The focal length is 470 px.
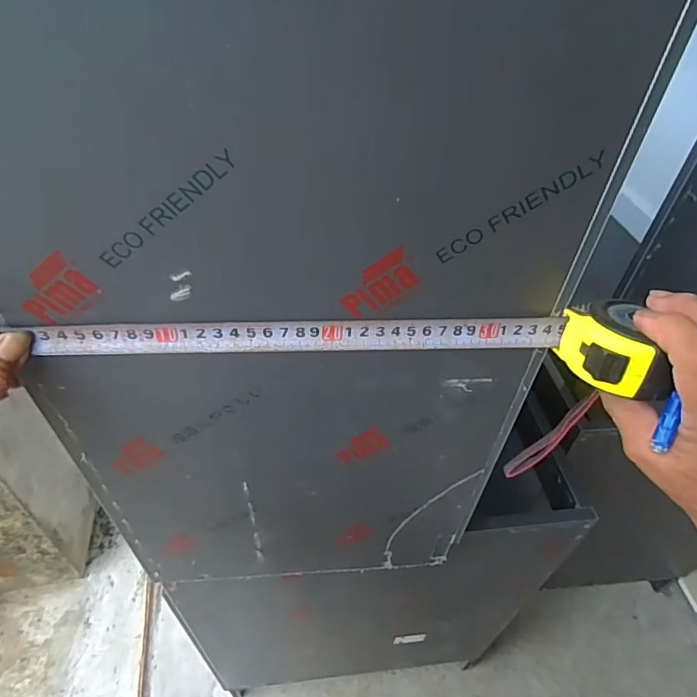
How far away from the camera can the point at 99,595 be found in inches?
50.28

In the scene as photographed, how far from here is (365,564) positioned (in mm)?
544

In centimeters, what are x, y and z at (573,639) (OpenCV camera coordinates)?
(61.3, 79.2, 127.2)

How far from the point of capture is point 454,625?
0.903 m

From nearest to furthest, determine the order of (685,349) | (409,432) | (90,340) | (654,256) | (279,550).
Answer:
(685,349) → (90,340) → (409,432) → (279,550) → (654,256)

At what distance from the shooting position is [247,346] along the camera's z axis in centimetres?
29.0

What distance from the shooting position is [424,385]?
0.332m

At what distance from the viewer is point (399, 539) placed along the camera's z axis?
51.9cm

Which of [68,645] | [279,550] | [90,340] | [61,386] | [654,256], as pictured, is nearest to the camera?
[90,340]

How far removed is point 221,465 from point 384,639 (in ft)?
2.441

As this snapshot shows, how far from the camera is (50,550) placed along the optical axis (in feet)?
3.799

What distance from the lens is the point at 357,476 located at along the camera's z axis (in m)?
0.412

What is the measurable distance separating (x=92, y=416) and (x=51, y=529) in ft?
3.441

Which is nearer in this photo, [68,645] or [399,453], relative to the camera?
[399,453]

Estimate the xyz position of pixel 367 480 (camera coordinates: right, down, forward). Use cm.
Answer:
(1.7, 11.9, 42.0)

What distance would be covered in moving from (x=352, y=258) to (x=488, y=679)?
130.7cm

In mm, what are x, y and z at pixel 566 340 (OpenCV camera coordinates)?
(138, -5, 295)

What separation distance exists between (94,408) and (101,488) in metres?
0.103

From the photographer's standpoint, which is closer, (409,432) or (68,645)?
(409,432)

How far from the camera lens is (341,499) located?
1.435ft

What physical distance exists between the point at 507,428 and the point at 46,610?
1424mm

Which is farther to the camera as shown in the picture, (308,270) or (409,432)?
(409,432)

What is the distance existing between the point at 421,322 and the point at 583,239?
102 mm
